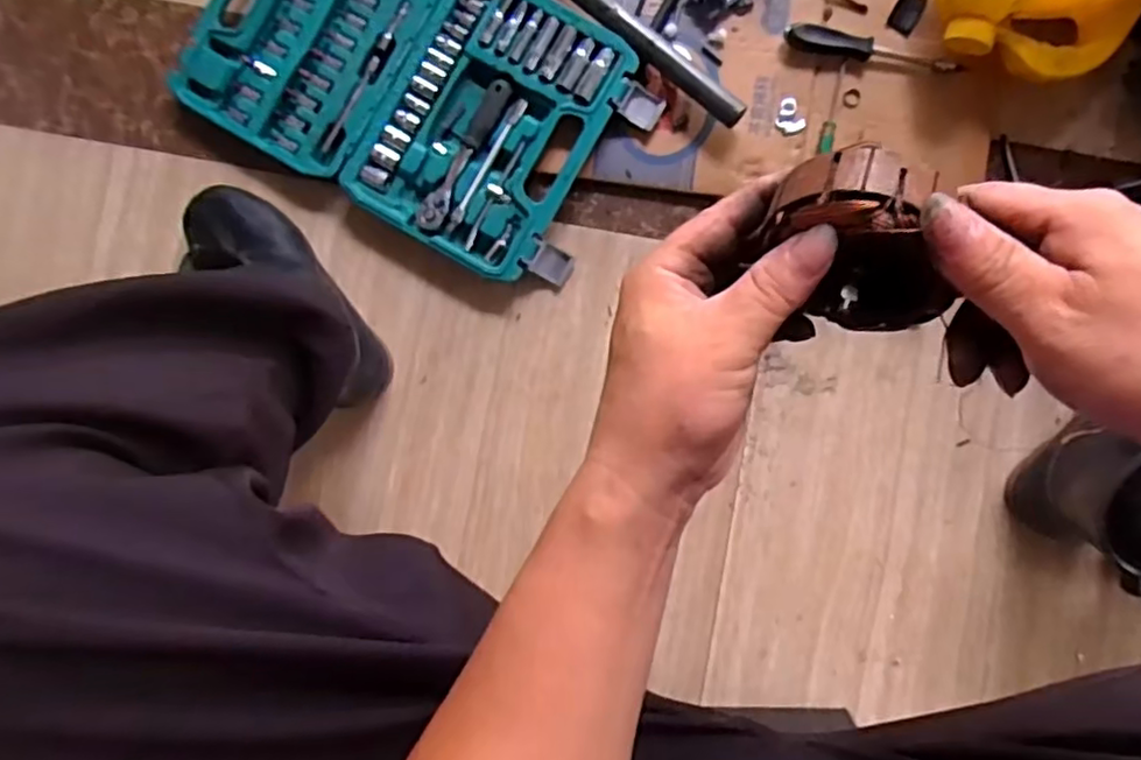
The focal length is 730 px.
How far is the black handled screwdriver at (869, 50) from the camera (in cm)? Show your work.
Opposite edges: (784, 37), (958, 64)
True span parallel to the image plane ~ 16.5 cm
Apparent span = sqrt((958 - 784)**2 + (64 - 37)**2) = 176 px
Distance = focal length * true span / apparent span = 730 * 16.5 / 176 = 68.4 cm
